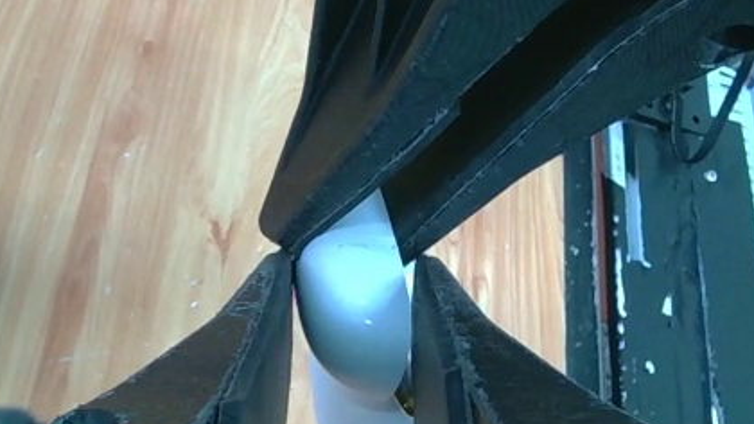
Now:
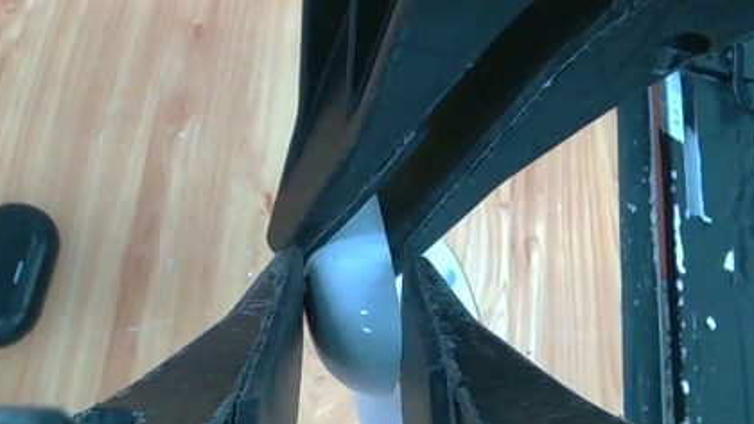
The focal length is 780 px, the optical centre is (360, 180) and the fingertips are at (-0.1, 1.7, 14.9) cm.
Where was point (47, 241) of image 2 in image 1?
out of view
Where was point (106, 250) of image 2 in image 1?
[39, 274]
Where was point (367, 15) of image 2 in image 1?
out of view
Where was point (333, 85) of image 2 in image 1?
[347, 64]
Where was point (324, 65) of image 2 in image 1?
[336, 44]
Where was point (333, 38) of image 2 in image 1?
[349, 14]
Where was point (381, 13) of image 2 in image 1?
out of view
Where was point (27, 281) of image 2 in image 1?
out of view
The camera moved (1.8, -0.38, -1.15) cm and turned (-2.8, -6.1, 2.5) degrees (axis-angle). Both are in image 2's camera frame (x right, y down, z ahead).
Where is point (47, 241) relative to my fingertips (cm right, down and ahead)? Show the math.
In image 1: out of view, so can't triangulate
Depth ≈ 35.7 cm
Right of the camera = (x - centre x) * depth / focal length = (47 - 360) * 35.7 / 780 = -14.3 cm
Down from the camera = (y - centre y) * depth / focal length = (241 - 180) * 35.7 / 780 = 2.8 cm
From the fingertips = (right, down, depth) - fingertips = (-14.3, 2.8, 35.7) - (-0.1, 1.7, 14.9) = (-14.2, 1.1, 20.8) cm
Would closing now pinch that exact spot? no
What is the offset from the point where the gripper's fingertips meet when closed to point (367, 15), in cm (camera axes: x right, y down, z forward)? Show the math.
In image 1: out of view, so can't triangulate
Depth ≈ 13.3 cm
Right of the camera = (x - centre x) * depth / focal length = (367 - 360) * 13.3 / 780 = 0.1 cm
Down from the camera = (y - centre y) * depth / focal length = (15 - 180) * 13.3 / 780 = -2.8 cm
From the fingertips = (right, down, depth) - fingertips = (0.1, -2.8, 13.3) - (-0.1, 1.7, 14.9) = (0.2, -4.5, -1.6) cm
Would closing now pinch that exact spot? no
